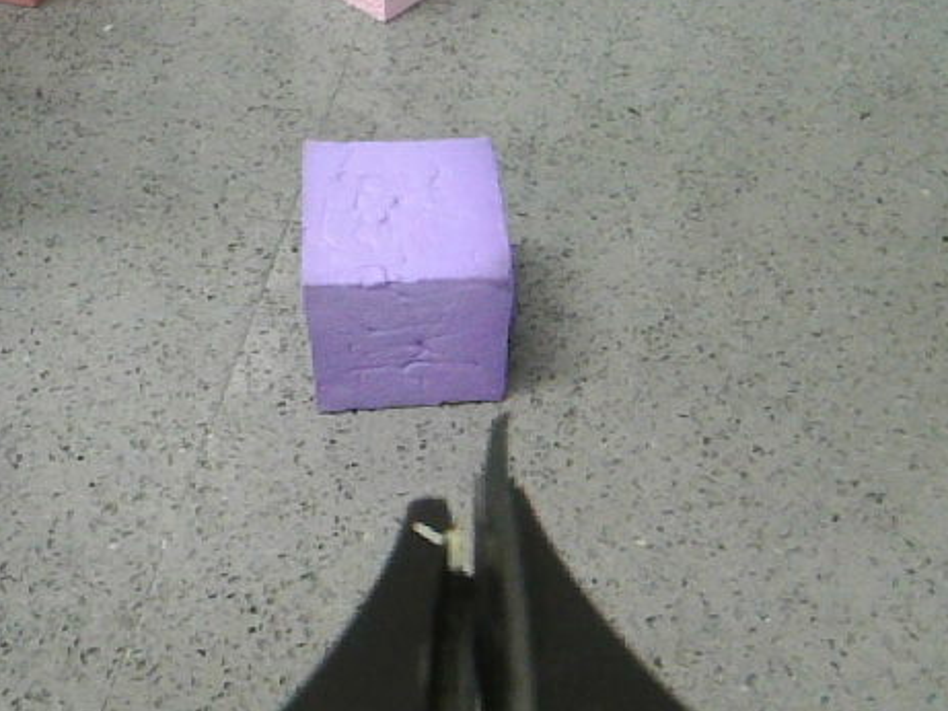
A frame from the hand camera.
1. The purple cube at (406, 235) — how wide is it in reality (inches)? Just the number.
2.2
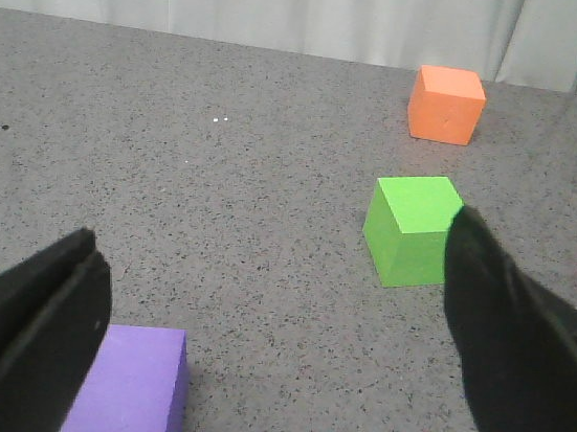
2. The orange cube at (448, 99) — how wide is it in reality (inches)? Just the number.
3.0
